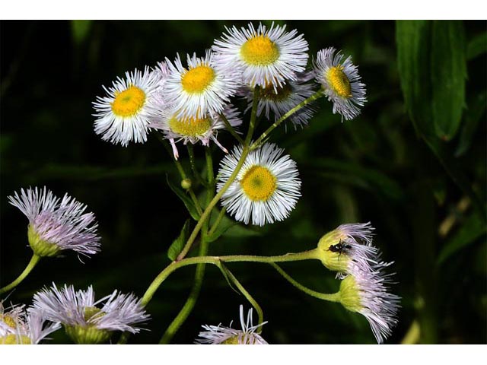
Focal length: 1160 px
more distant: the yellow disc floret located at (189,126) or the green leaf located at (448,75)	The green leaf.
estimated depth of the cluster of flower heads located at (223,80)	0.24 m.
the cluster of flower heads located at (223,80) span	0.06 m.
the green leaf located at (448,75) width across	0.01 m.
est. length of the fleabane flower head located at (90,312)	0.02 m.
